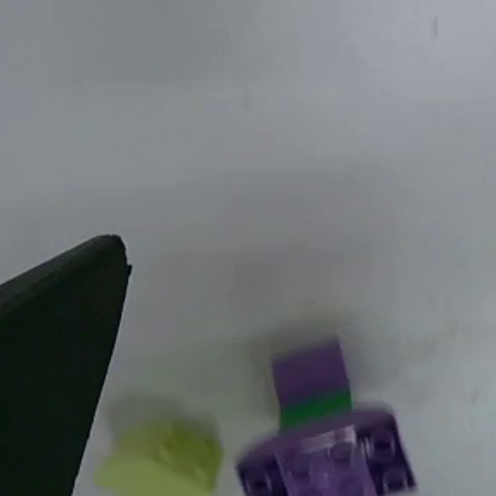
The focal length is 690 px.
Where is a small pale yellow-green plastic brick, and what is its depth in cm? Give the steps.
Position in the image: (163, 465)
Opposite edges: (118, 445), (214, 485)
Size in the image = sqrt((214 - 118)**2 + (485 - 445)**2) = 104 px
Actual size ~ 4.5 cm
Distance from the camera = focal length * actual size / size in the image = 690 * 4.5 / 104 = 29.9 cm
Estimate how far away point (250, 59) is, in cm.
30.2
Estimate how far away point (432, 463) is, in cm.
31.8
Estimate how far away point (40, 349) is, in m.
0.107
